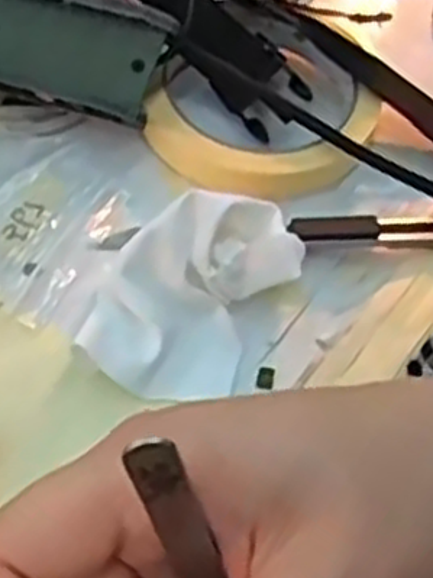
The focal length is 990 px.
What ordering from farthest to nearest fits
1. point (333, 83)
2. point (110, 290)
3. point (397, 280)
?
1. point (333, 83)
2. point (397, 280)
3. point (110, 290)

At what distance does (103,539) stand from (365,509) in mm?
53

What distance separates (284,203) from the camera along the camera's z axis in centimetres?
40.3

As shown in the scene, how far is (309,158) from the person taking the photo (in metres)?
0.395

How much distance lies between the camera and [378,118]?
1.384 ft

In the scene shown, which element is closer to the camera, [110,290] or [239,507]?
[239,507]

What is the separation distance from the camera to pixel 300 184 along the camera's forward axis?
399 mm

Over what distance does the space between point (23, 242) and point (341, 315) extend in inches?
4.67

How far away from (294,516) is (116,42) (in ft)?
0.803

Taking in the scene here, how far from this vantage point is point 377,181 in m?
0.395

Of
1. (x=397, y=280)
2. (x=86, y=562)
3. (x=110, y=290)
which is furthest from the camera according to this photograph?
(x=397, y=280)

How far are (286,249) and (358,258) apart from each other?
42 millimetres

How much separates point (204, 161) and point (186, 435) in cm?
20.9

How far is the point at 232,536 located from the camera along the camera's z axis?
0.651ft

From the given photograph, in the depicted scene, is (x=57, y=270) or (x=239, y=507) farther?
(x=57, y=270)

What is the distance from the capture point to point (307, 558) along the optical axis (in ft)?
0.637

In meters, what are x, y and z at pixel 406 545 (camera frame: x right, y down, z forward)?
(0.037, 0.051, 0.195)

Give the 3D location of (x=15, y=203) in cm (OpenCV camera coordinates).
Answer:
(-7.3, -3.1, 35.9)

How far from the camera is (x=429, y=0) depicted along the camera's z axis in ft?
1.605

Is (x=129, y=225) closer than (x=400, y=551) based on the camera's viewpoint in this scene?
No

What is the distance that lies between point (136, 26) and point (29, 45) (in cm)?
4.6

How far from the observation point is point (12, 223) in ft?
1.169

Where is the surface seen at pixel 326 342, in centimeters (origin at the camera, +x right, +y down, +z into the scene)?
(3.9, 1.9, 35.7)
